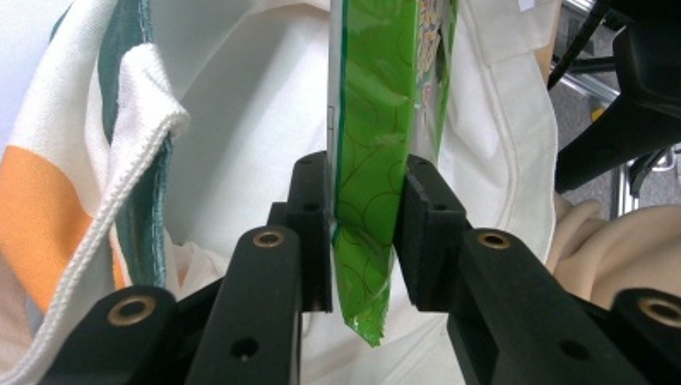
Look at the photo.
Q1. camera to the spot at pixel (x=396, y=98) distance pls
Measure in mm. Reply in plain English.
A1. Seen from the camera, the spot at pixel (x=396, y=98) lies at a depth of 84 millimeters.

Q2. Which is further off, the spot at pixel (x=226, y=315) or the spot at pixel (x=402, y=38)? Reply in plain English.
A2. Between the spot at pixel (x=226, y=315) and the spot at pixel (x=402, y=38), the more distant from the lens is the spot at pixel (x=402, y=38).

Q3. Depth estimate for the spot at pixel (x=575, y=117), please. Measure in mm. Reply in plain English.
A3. The range from the camera to the spot at pixel (x=575, y=117) is 1239 millimeters.

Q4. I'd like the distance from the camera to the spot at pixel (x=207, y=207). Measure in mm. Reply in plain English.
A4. The spot at pixel (x=207, y=207) is at a depth of 211 millimeters.

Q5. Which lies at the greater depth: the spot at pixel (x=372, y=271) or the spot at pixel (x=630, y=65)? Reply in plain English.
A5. Of the spot at pixel (x=372, y=271) and the spot at pixel (x=630, y=65), the one farther from the camera is the spot at pixel (x=630, y=65).

